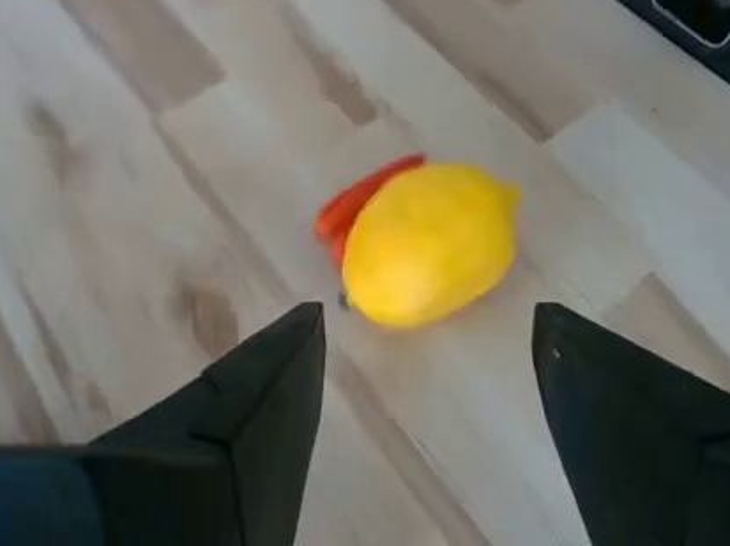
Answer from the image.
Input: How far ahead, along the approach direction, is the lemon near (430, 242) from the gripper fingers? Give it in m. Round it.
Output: 0.08 metres
